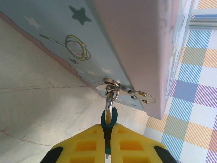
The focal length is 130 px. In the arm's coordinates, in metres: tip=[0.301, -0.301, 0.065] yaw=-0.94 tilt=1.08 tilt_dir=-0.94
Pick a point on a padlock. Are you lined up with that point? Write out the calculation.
Padlock: at (108, 122)
Spot straight below the gripper: (60, 113)
Error right in the image ≈ -0.002 m
Error up in the image ≈ 0.010 m (as if seen from straight overhead; perspective puts the point's pixel below the landing spot)
Image right, in the arm's axes = (cos(yaw), sin(yaw)) = (cos(-0.94), sin(-0.94)) = (0.590, -0.808)
Image up, in the arm's axes = (-sin(yaw), cos(yaw)) = (0.808, 0.590)
Move = error right × image right + error up × image up = -0.002 × (0.590, -0.808) + 0.010 × (0.808, 0.590) = (0.007, 0.008) m
New position = tip + move = (0.301, -0.301) + (0.007, 0.008) = (0.308, -0.293) m
Distance to move = √(0.007² + 0.008²) = 0.011 m
Lined up (within 0.02 m)? 0.011 < 0.02, so yes
